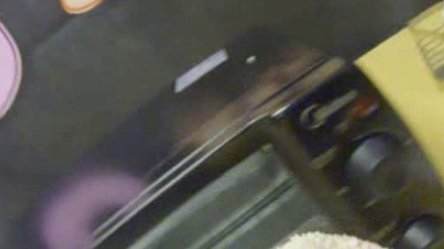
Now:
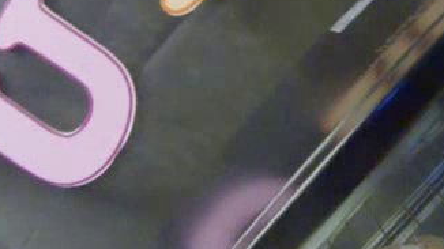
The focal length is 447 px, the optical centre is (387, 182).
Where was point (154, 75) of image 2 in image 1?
[41, 61]
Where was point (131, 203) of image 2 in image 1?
out of view
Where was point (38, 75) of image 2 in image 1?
out of view
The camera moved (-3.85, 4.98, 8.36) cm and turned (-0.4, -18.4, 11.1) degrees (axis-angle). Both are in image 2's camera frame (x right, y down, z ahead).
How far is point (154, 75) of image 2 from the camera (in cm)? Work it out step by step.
In image 1: (41, 61)
Lens distortion: too large to triangulate
Depth ≈ 54.9 cm
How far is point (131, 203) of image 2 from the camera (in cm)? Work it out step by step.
In image 1: out of view, so can't triangulate
Depth ≈ 61.0 cm
